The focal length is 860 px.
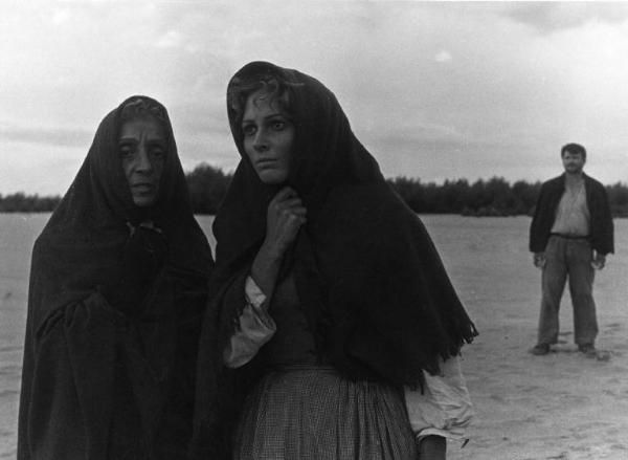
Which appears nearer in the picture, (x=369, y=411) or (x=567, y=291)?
(x=369, y=411)

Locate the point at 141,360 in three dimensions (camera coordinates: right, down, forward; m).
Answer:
(-0.57, 0.43, 2.85)

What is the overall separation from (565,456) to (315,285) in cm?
341

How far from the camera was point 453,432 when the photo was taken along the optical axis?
2.38 m

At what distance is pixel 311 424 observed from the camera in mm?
2422

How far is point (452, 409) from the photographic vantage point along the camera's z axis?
238 centimetres

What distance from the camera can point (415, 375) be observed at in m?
2.37

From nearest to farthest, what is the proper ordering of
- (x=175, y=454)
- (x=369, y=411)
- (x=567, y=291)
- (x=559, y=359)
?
1. (x=369, y=411)
2. (x=175, y=454)
3. (x=559, y=359)
4. (x=567, y=291)

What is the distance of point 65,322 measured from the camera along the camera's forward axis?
279 cm

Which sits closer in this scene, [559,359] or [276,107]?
[276,107]

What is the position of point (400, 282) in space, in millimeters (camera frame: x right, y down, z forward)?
(242, 147, 2414)

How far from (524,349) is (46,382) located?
6.98 meters

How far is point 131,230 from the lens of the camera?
2996 millimetres

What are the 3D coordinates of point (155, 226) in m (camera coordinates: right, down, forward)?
(-0.57, -0.01, 3.07)

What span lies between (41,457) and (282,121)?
1.40 meters

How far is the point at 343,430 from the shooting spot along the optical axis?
2.41 metres

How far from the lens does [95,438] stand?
277cm

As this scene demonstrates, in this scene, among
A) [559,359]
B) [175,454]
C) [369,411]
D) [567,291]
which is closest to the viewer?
[369,411]

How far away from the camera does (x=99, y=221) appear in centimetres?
296

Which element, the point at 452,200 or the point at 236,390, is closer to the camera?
the point at 236,390

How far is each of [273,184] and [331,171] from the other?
0.18 metres

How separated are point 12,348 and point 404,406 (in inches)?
324

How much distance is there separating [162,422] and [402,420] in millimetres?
893
